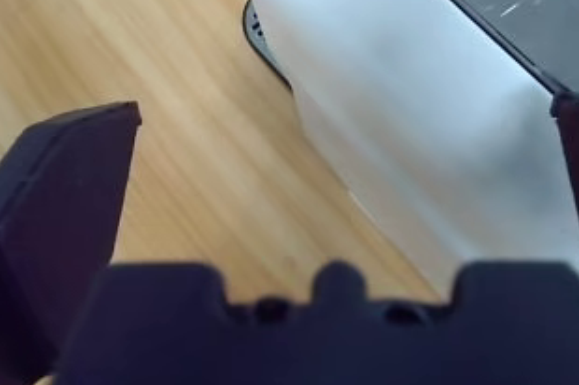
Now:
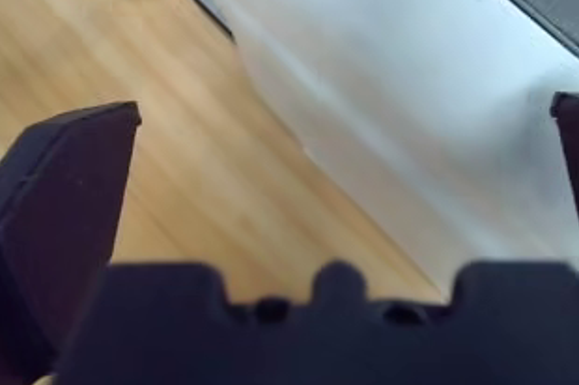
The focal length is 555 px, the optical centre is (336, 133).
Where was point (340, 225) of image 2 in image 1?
[386, 265]
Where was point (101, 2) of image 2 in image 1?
[163, 43]
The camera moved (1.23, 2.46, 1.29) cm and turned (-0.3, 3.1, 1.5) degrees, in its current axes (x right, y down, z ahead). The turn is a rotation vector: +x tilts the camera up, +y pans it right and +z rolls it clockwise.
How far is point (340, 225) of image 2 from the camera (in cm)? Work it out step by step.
Same point in image 1: (386, 265)
Lens distortion: small
Corrected for the turn = (386, 265) rotated by (0.3, -3.1, -1.5) degrees = (359, 261)
Parallax in y = 261 − 225 = 36 px
Pixels from centre = 261 − 133 = 128 px
Depth = (focal length × move down − pixels from centre × move ahead) / parallax = (555 × 2.46 − 128 × 1.29) / 36 = (1365.3 − 165.12) / 36 = 1200.18 / 36 = 33.3 cm
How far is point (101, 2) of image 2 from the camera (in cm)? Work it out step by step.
Same point in image 1: (163, 43)
Lens distortion: small
Corrected for the turn = (163, 43) rotated by (0.3, -3.1, -1.5) degrees = (127, 43)
Parallax in y = 43 − 2 = 41 px
Pixels from centre = 43 − 133 = -90 px
Depth = (focal length × move down − pixels from centre × move ahead) / parallax = (555 × 2.46 − (-90) × 1.29) / 41 = (1365.3 − (-116.1)) / 41 = 1481.4 / 41 = 36.1 cm
